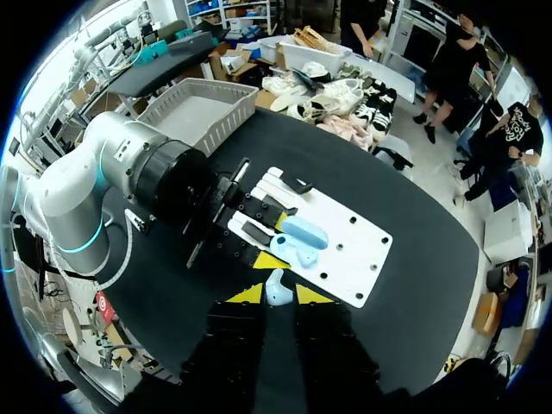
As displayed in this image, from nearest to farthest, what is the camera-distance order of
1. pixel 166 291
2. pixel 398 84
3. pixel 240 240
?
pixel 240 240, pixel 166 291, pixel 398 84

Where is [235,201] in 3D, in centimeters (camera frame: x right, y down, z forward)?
(-4.6, -1.6, 18.5)

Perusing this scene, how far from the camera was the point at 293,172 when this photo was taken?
385mm

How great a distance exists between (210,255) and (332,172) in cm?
30.8

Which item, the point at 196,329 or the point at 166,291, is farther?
the point at 166,291

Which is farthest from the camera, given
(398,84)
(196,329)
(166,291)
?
(398,84)

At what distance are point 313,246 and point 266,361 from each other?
0.266 meters

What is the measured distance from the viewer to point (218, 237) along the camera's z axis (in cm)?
17.7

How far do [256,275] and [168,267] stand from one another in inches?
7.44

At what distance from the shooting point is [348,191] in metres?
0.368

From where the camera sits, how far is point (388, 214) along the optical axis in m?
0.349

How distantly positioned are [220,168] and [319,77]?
76.6 centimetres

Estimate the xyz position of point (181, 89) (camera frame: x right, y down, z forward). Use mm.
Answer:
(-351, -455, 461)

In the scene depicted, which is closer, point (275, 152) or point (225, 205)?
point (225, 205)

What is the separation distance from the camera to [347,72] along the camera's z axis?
0.827 meters

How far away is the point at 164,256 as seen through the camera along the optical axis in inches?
12.79

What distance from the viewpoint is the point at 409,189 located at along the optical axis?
0.371 metres

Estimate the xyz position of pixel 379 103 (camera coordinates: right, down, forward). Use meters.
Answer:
(0.522, -0.598, 0.717)

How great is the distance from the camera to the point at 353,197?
36.3 centimetres

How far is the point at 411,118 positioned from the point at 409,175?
129.8 cm

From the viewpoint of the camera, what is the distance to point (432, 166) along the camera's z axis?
1313 mm

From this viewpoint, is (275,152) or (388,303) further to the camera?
(275,152)

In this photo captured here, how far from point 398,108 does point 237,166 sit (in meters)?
2.364
